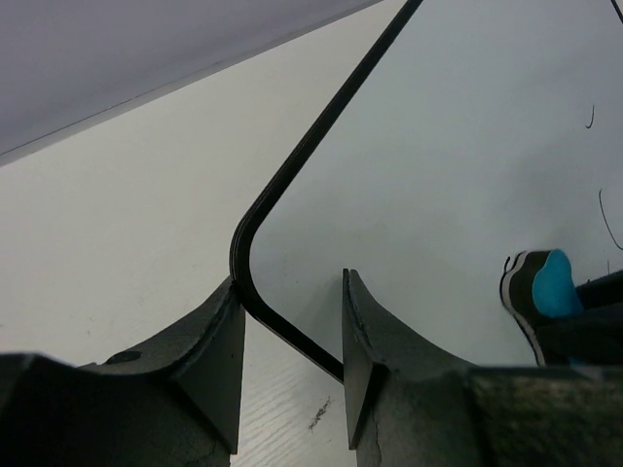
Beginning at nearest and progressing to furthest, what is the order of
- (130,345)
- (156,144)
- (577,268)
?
(577,268)
(130,345)
(156,144)

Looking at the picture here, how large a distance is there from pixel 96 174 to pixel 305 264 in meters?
0.375

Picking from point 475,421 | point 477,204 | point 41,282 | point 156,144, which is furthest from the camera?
point 156,144

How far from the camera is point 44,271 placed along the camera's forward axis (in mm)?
364

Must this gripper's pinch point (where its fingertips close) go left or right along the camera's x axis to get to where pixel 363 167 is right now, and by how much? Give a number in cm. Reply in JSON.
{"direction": "right", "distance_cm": 2.8}

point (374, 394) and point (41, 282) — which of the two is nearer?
point (374, 394)

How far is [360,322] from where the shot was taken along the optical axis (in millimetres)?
97

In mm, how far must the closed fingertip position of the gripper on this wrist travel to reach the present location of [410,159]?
83

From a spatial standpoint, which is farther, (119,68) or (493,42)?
(119,68)

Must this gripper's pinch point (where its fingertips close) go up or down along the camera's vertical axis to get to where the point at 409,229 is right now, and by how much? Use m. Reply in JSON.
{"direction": "up", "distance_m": 0.021}

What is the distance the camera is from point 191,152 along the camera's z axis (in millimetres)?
427

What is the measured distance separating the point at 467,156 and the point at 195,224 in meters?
0.269

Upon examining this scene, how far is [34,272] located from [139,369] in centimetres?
38.1

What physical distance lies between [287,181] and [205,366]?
7.7 cm

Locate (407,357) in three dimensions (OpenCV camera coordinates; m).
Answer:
(0.019, 0.023, 0.074)

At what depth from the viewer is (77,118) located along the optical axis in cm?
48.4

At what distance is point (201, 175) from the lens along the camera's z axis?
411 mm

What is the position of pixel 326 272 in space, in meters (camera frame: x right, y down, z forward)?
(0.006, 0.013, 0.142)

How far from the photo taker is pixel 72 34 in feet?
1.370

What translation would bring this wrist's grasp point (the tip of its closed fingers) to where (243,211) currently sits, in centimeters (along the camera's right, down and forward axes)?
(-6.1, -4.4, 23.7)

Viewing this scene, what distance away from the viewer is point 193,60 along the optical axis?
514 mm

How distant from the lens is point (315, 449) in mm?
280

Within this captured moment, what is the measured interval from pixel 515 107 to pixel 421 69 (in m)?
0.073

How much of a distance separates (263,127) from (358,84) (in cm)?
28.2

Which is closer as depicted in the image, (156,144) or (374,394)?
(374,394)

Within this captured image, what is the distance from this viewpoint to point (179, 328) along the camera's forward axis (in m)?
0.093

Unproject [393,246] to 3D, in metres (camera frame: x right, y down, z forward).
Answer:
(0.037, 0.004, 0.167)
